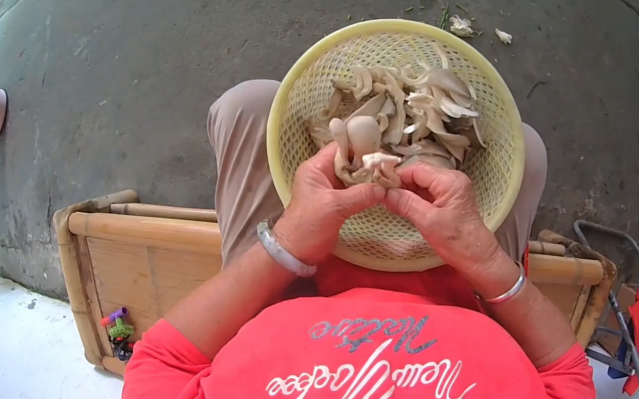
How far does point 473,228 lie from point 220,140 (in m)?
0.296

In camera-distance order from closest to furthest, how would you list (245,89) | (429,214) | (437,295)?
(429,214) → (437,295) → (245,89)

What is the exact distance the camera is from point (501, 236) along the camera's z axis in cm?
33.5

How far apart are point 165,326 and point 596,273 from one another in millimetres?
828

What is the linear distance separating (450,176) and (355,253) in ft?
0.442

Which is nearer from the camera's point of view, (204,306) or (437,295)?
(204,306)

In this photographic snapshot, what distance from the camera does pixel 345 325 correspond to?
0.201 metres

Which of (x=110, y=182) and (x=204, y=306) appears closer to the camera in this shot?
(x=204, y=306)

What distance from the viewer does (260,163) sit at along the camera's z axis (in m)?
0.341

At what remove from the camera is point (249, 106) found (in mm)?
338

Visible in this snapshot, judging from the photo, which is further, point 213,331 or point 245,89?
point 245,89

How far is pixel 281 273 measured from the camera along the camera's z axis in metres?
0.275

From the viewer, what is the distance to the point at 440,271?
322 mm

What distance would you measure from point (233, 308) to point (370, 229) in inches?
8.01

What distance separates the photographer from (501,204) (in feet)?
1.008

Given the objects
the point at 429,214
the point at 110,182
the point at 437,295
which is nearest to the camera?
the point at 429,214

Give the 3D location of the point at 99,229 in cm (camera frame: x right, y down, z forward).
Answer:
(-46.3, 4.4, 51.8)

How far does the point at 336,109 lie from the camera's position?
392mm

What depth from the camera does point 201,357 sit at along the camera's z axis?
0.818 ft

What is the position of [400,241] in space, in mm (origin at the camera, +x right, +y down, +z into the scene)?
(100, 51, 369)

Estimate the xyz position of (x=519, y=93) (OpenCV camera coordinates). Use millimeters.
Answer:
(584, -341, 733)

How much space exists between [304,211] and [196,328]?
155 millimetres

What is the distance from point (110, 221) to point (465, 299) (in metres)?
0.638
